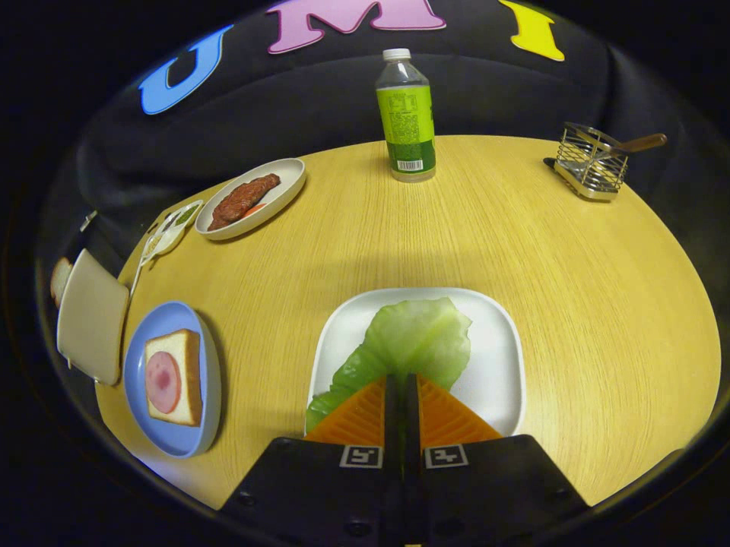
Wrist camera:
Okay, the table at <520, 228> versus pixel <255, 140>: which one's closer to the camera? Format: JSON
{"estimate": "table at <520, 228>"}
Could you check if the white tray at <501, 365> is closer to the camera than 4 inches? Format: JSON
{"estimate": false}
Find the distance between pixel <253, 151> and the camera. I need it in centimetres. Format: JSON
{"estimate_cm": 49.7}
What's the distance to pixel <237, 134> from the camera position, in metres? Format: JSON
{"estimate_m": 0.450}
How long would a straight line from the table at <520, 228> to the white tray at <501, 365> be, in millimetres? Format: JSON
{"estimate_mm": 162}
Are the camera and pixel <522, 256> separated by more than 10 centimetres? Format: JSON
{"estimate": true}
